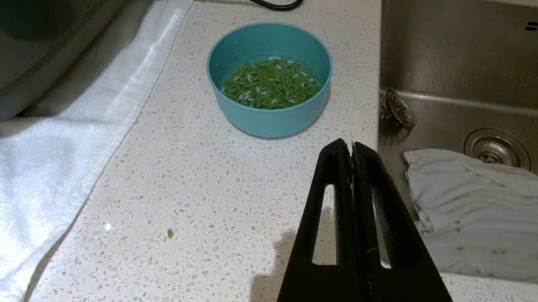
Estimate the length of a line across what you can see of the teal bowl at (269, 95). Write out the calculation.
Real size ≈ 10.6 cm
Opposite edges: (269, 22), (269, 137)
Size in pixels = 137 − 22 = 115 px
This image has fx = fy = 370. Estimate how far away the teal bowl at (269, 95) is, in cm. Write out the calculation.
Distance = focal length × real size ÷ size in pixels = 370 × 10.6 ÷ 115 = 34.1 cm
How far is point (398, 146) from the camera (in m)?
0.57
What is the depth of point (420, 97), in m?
0.60
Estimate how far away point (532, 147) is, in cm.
58.0
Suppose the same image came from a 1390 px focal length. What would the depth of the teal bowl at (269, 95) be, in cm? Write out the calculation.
Distance = focal length × real size ÷ size in pixels = 1390 × 10.6 ÷ 115 = 128.1 cm
